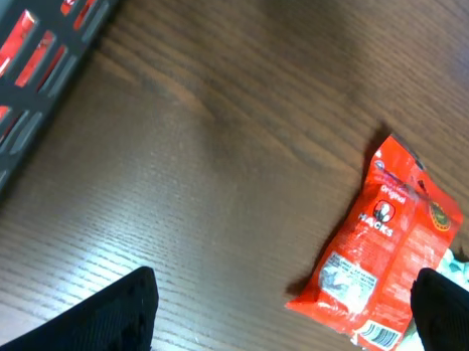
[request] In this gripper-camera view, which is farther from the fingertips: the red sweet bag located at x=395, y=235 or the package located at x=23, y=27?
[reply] the red sweet bag
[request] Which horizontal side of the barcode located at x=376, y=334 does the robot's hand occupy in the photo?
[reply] left
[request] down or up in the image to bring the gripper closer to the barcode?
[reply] down
